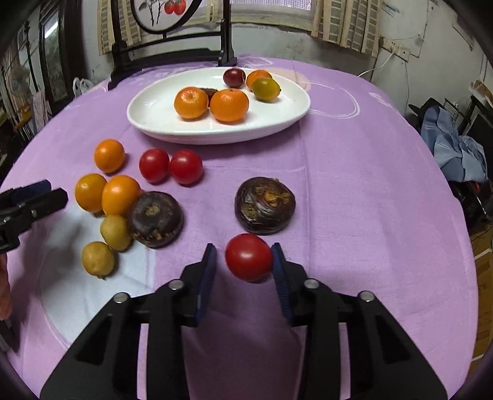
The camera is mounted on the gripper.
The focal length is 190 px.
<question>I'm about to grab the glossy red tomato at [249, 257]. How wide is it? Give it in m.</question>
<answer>The glossy red tomato at [249, 257]: about 0.029 metres.</answer>
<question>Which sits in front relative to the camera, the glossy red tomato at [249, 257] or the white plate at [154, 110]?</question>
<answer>The glossy red tomato is nearer the lens.</answer>
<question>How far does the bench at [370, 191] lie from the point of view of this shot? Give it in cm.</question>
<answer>15.9 centimetres.</answer>
